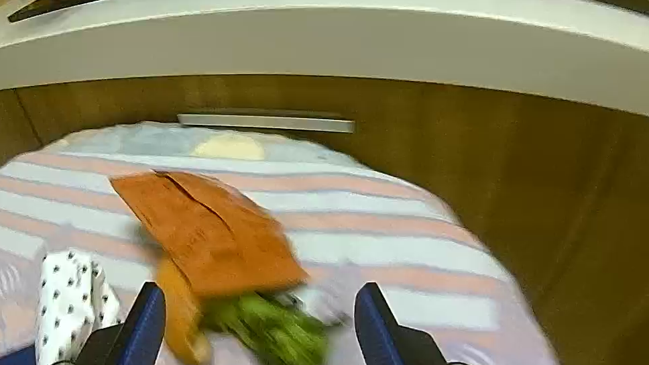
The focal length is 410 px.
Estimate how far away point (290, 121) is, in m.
0.31
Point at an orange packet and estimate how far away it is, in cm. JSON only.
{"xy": [211, 235], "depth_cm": 18.9}
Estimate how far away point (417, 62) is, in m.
0.24
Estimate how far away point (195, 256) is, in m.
0.18
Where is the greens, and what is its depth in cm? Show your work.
Position in the image: (278, 329)
Edge pixels: (212, 301), (324, 361)
Apparent size = √((324 - 212)² + (361 - 301)²) = 127 px
Physical size ≈ 5.9 cm
Distance from the camera = focal length · physical size / apparent size = 410 · 5.9 / 127 = 19.0 cm
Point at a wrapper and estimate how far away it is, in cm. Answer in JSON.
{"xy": [70, 308], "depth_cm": 17.9}
